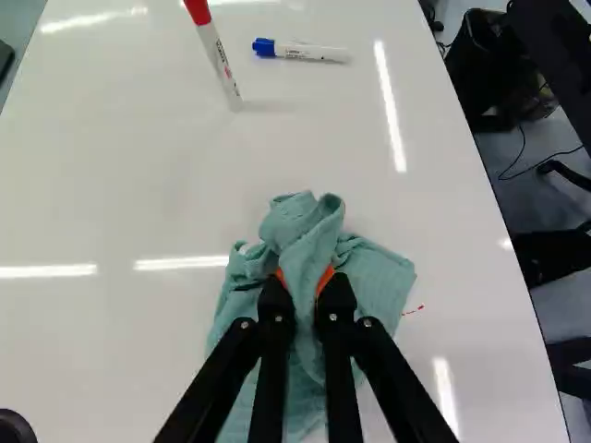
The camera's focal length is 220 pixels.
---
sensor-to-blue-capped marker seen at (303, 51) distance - 11.0 inches
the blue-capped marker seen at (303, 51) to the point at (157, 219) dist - 10.6 inches
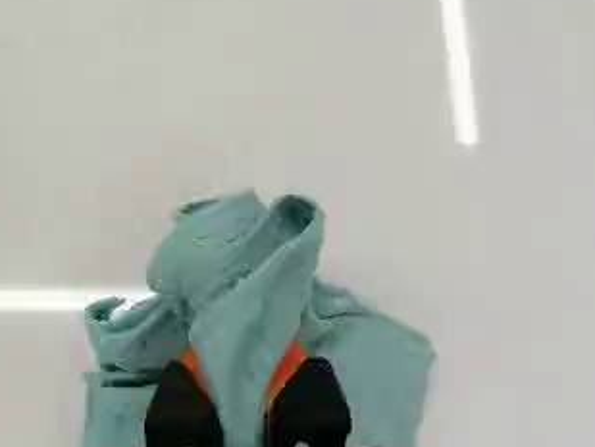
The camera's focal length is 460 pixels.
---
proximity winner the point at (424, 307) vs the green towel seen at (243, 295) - the green towel seen at (243, 295)
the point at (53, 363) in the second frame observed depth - 9.4 inches
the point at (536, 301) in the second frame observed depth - 11.2 inches
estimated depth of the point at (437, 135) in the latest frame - 12.4 inches
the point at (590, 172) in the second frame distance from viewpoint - 12.5 inches
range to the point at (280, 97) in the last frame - 12.4 inches
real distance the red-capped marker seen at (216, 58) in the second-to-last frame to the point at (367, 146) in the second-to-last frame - 6.9 inches
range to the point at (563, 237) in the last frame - 11.8 inches
